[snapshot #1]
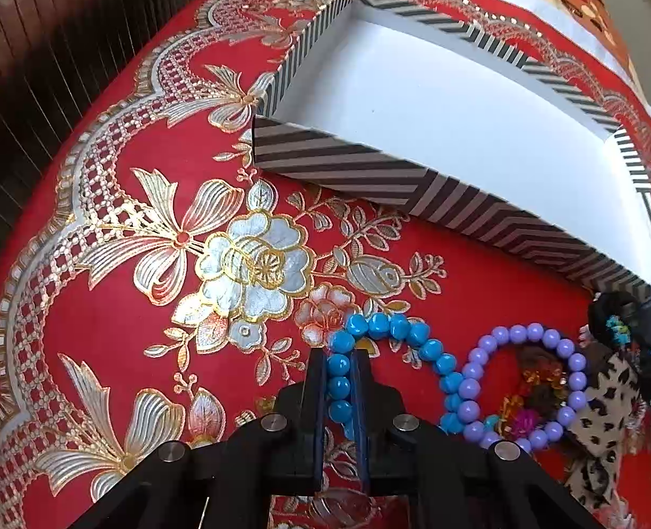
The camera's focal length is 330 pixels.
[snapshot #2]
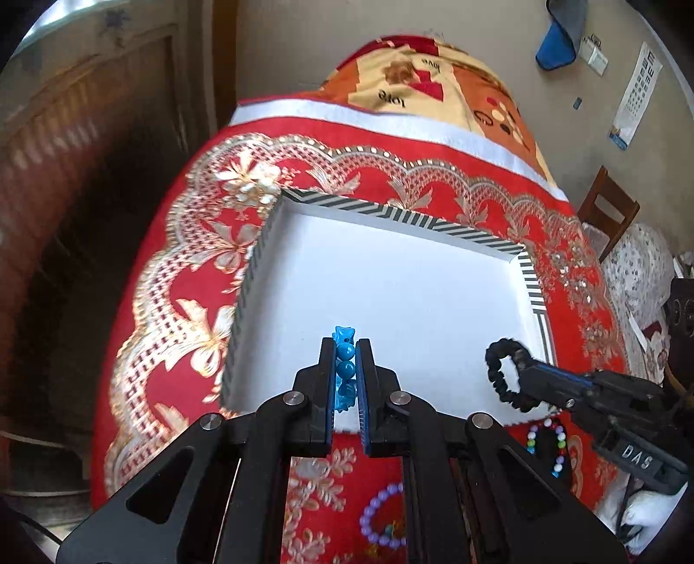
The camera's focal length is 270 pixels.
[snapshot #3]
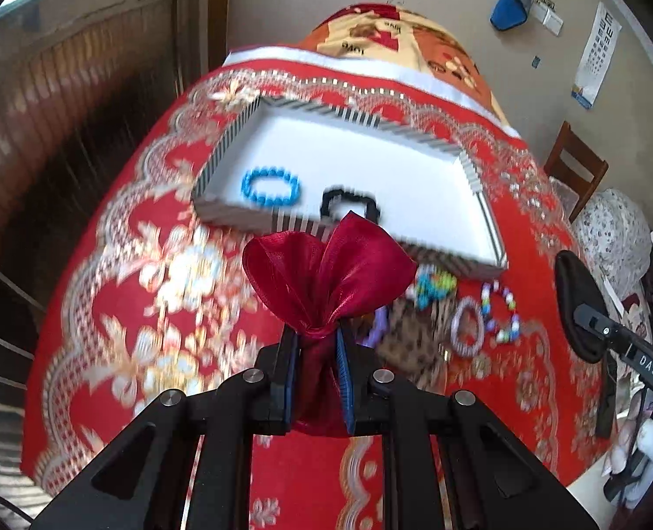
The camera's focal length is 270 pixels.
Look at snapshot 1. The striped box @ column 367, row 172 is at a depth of 0.142 m.
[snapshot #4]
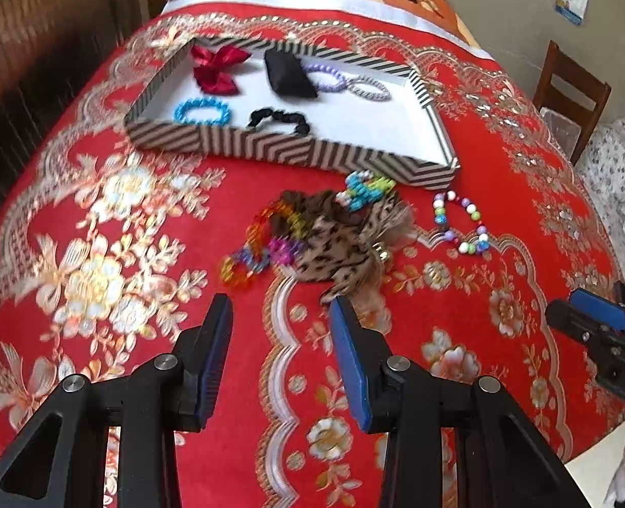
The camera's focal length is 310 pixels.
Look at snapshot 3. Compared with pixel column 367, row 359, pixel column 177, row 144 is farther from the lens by 0.205 m.
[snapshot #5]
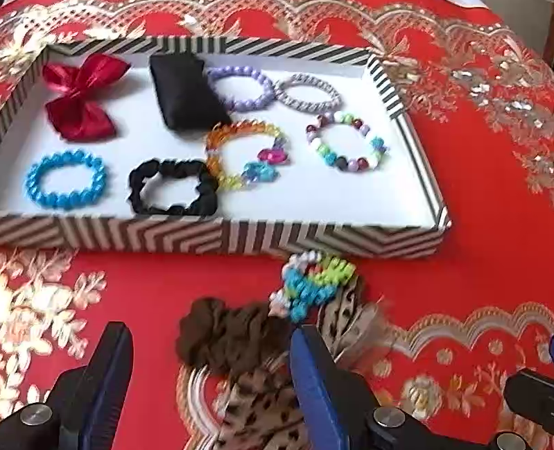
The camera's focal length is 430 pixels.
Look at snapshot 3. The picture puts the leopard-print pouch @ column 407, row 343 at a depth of 0.187 m.
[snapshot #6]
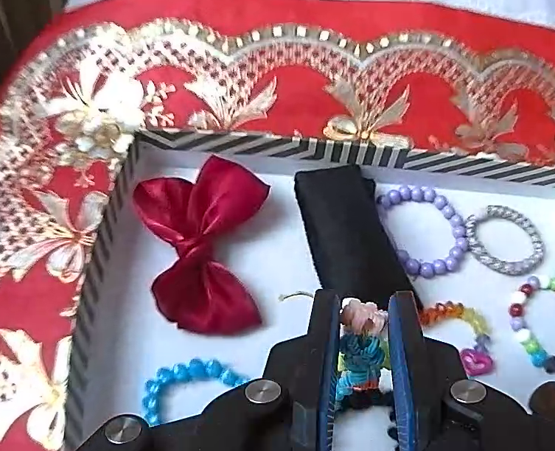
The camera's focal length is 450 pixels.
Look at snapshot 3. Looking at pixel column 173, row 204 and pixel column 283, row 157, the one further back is pixel column 283, row 157.
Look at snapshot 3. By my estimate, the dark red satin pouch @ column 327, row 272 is 0.122 m from the camera.
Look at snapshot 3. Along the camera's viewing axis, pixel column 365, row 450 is 0.170 m out.
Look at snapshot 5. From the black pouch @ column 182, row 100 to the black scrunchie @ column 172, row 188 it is 0.075 m.
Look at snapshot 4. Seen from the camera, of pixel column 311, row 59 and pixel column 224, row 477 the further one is pixel column 311, row 59.
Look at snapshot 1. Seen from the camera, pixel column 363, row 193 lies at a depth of 0.157 m.
